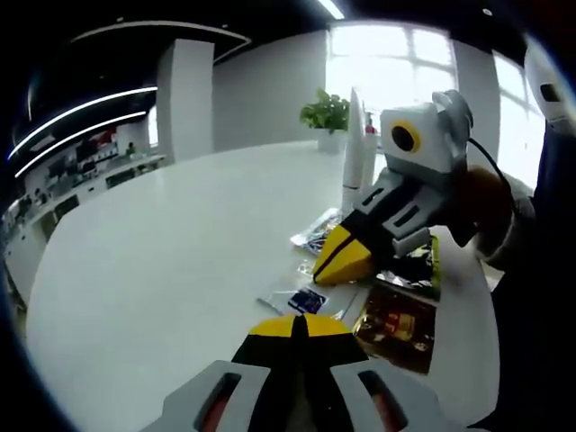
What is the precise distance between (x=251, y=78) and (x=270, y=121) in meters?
0.94

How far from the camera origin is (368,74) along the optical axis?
1680mm

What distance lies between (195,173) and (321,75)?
242.1 cm

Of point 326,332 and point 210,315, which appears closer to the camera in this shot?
point 326,332

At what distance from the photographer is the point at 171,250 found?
183 mm

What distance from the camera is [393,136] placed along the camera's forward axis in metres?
0.13

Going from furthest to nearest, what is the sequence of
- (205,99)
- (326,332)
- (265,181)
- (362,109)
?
(205,99), (265,181), (362,109), (326,332)

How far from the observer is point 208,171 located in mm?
539

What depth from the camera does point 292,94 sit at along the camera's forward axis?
2.28 meters

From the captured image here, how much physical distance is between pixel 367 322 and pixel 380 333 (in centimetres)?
1.3

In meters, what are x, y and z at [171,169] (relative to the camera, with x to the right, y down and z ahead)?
(-0.514, -0.235, 0.635)

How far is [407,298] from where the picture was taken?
13.1cm

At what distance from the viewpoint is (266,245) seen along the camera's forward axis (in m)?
0.20

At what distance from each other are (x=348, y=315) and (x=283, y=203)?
211 mm

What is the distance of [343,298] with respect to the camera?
138 mm

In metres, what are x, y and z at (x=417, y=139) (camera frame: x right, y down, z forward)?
(0.090, -0.066, 0.112)

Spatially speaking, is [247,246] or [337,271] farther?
[247,246]

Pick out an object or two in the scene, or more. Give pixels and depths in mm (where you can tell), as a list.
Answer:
- white table (162, 271): 153 mm
- brown packet (396, 326): 109 mm
- tall white bottle (357, 148): 246 mm
- small blue sachet (310, 300): 137 mm
- clear foil sachet (315, 234)
